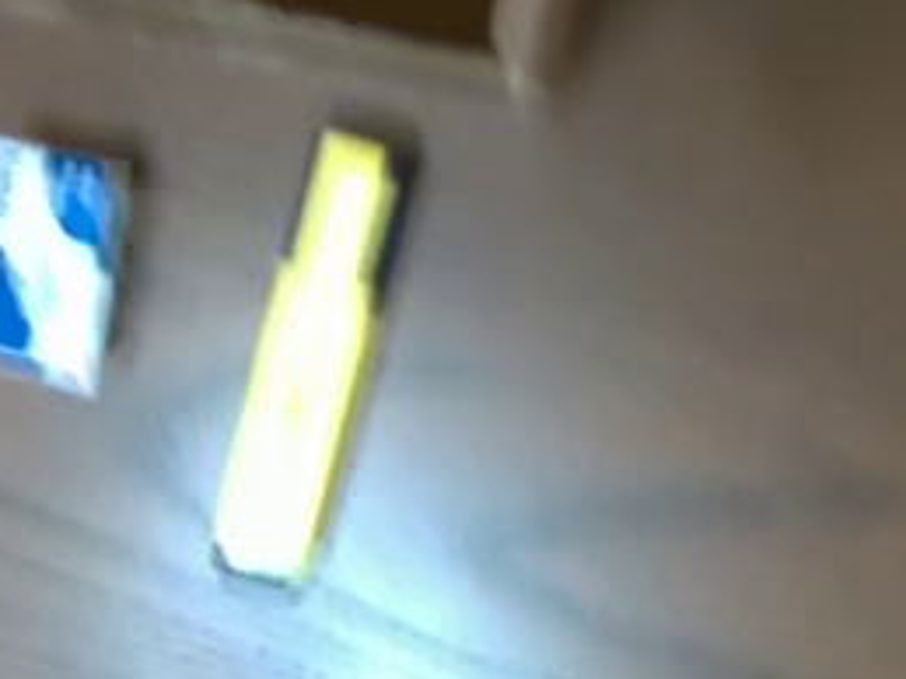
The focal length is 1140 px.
The estimated length of the yellow highlighter at (313,355) is 112 millimeters.
The yellow highlighter at (313,355) is roughly 27 millimeters across.
